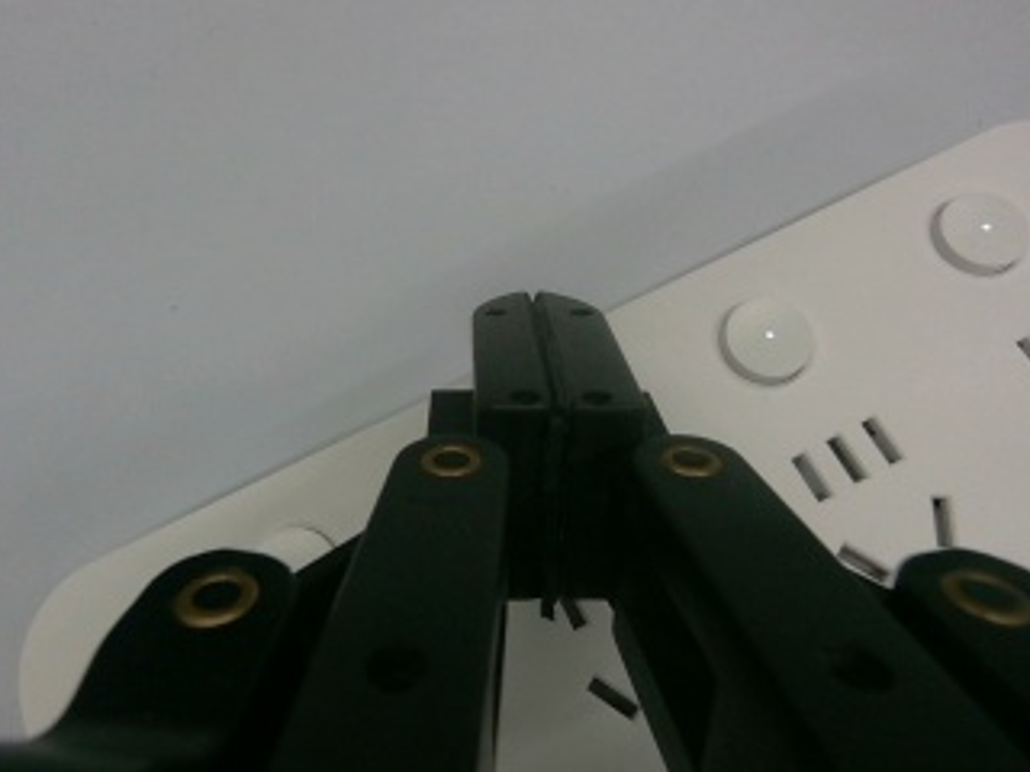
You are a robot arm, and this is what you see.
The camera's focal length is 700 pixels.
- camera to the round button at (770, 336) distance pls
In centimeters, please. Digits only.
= 11.4
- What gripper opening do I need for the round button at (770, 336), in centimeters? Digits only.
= 1.5
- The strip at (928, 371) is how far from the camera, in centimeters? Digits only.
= 11.2
